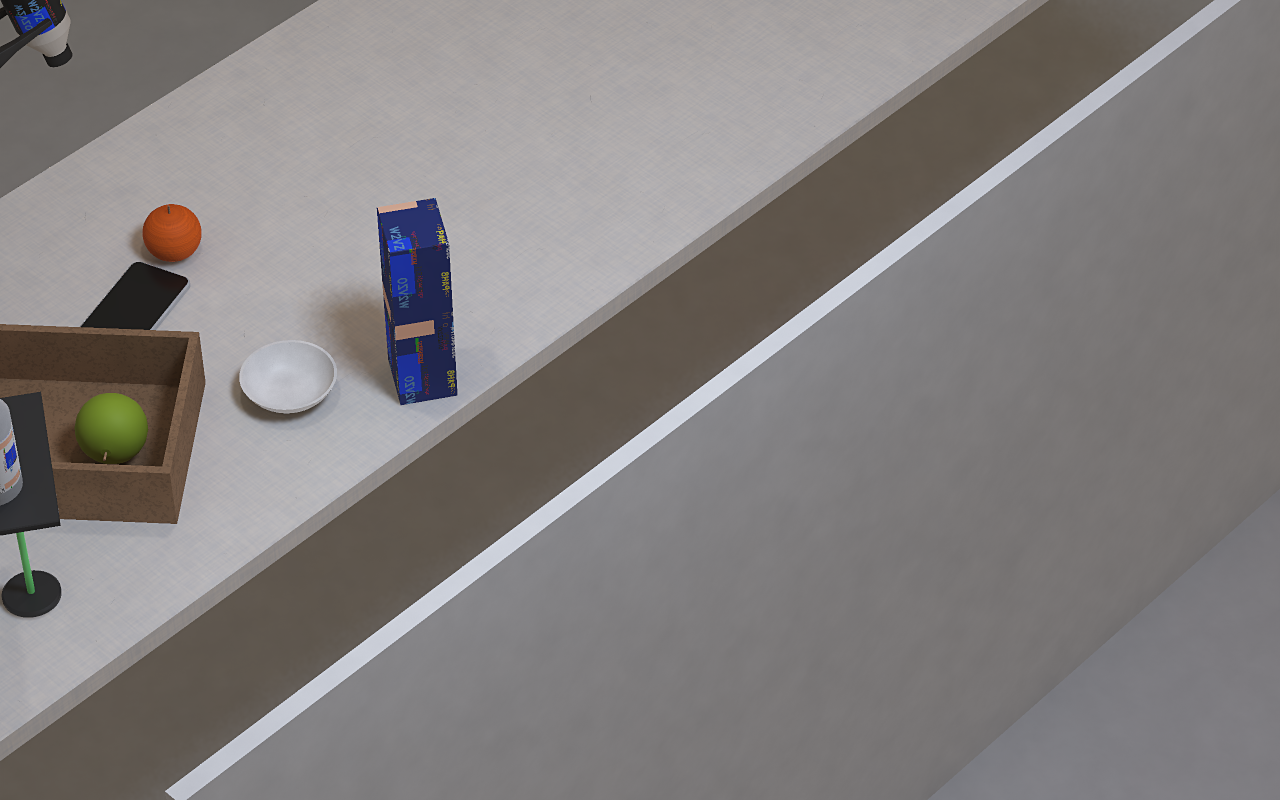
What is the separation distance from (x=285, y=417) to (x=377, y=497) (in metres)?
0.927

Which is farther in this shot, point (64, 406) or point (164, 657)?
point (164, 657)

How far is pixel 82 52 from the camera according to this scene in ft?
16.919

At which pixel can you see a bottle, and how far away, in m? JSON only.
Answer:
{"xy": [49, 37], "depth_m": 3.775}

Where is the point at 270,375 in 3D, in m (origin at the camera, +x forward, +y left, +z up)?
(3.649, 0.388, 0.026)

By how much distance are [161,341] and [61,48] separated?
16.11 inches

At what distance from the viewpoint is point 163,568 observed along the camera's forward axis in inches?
136.61

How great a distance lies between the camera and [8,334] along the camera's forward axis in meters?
3.602

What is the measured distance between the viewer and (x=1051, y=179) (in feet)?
11.723

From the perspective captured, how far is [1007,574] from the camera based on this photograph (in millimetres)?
4018

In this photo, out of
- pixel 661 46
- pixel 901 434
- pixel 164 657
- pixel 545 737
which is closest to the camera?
pixel 545 737

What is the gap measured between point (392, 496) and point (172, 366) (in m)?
0.942

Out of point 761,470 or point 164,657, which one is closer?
point 761,470

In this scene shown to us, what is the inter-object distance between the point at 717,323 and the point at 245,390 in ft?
4.161

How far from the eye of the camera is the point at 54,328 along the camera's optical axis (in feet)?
11.811

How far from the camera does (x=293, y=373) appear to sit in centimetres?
365.4

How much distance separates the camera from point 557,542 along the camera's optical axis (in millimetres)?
3198

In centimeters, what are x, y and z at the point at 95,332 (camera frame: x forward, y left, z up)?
(359.6, 56.3, 7.0)
